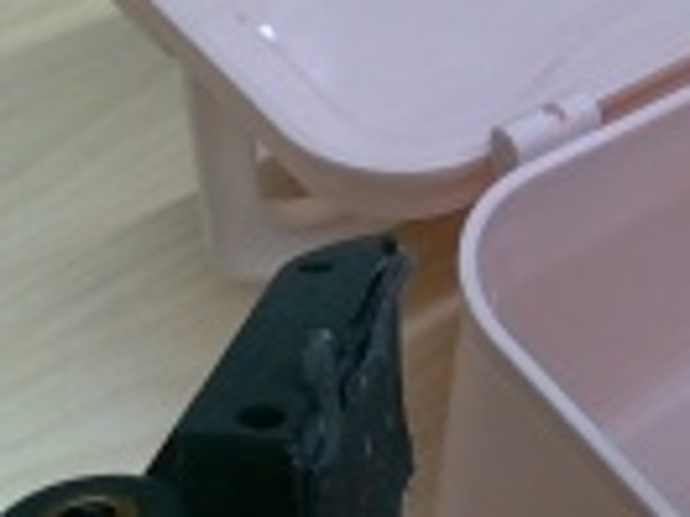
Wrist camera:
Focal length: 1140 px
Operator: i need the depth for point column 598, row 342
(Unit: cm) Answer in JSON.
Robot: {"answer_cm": 26.6}
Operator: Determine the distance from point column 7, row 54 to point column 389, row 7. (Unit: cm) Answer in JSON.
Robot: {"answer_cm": 16.4}
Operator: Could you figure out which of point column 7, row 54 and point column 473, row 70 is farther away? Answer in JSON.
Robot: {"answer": "point column 7, row 54"}
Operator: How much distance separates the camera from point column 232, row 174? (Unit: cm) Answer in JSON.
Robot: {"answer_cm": 28.2}
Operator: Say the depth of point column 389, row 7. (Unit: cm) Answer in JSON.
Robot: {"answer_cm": 28.0}
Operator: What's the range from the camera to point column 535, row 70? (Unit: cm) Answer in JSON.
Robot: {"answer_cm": 25.8}
